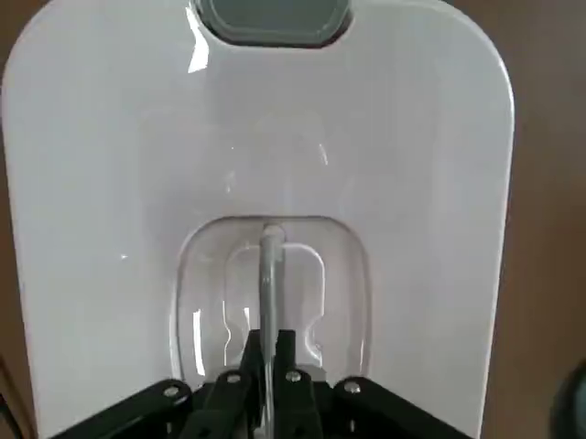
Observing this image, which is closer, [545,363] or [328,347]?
[328,347]

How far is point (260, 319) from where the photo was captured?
6.23 inches

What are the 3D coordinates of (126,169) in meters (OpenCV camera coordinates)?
(-0.072, -0.022, 0.152)

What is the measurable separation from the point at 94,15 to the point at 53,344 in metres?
0.143

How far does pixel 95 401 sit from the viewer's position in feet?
0.556

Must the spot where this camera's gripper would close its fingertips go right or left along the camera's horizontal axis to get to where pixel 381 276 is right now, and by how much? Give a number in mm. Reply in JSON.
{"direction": "right", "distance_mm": 52}

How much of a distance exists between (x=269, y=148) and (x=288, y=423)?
11.1cm

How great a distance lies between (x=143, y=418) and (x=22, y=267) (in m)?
0.104

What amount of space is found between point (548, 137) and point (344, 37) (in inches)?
11.56

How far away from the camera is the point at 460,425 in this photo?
0.679ft

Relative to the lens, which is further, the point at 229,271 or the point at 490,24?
the point at 490,24

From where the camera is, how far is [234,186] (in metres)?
0.160

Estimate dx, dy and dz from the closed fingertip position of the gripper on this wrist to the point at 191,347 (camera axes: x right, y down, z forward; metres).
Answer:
(-0.042, 0.008, 0.018)

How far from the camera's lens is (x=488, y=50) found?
0.158 m

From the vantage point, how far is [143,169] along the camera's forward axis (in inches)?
6.01

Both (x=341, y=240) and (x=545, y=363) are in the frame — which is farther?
(x=545, y=363)

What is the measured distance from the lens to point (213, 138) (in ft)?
0.505

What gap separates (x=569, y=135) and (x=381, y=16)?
0.299 m

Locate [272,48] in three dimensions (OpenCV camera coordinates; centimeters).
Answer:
(-0.9, -7.3, 14.9)

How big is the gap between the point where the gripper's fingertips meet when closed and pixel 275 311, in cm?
1.4

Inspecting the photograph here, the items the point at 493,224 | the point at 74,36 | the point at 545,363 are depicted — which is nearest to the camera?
the point at 74,36

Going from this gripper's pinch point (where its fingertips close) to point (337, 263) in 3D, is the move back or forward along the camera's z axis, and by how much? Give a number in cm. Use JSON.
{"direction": "forward", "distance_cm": 2.0}

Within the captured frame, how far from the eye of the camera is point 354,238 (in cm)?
17.3

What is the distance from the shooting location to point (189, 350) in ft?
0.572

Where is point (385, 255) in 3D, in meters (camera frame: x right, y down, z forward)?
(0.045, 0.017, 0.176)

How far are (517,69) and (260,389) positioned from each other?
14.14 inches

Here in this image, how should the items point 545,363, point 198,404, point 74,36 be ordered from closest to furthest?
point 198,404
point 74,36
point 545,363
